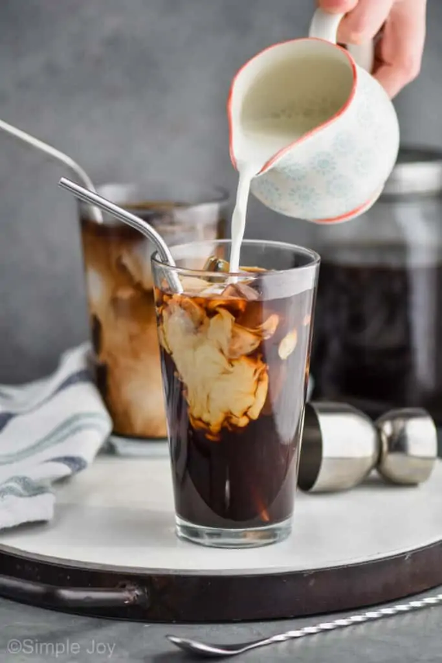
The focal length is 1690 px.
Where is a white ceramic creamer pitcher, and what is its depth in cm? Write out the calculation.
Location: (312, 127)
Opposite edges: (288, 41), (338, 220)
Span in the image = sqrt((338 - 288)^2 + (220 - 41)^2) = 186 px
True span ≈ 9.9 cm
Depth = focal length * true span / span in the image = 1690 * 9.9 / 186 = 90.0 cm
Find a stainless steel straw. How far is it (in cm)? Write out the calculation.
Location: (130, 222)
Opposite edges: (62, 177), (182, 285)
Span in the image = sqrt((182 - 62)^2 + (285 - 177)^2) = 161 px
True span ≈ 8.2 cm
Depth = focal length * true span / span in the image = 1690 * 8.2 / 161 = 86.1 cm
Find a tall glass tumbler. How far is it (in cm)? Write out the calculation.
Location: (237, 386)
Opposite edges: (231, 545), (244, 243)
Span in the image = sqrt((244 - 231)^2 + (545 - 243)^2) = 302 px
True span ≈ 15.5 cm
Depth = focal length * true span / span in the image = 1690 * 15.5 / 302 = 86.7 cm
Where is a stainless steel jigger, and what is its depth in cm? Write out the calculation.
Location: (364, 447)
Opposite edges: (301, 450), (436, 443)
Span in the image = sqrt((436 - 301)^2 + (450 - 443)^2) = 135 px
True span ≈ 7.6 cm
Depth = focal length * true span / span in the image = 1690 * 7.6 / 135 = 95.1 cm
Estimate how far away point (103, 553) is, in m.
0.86
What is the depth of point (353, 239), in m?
1.10
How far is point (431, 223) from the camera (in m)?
1.09
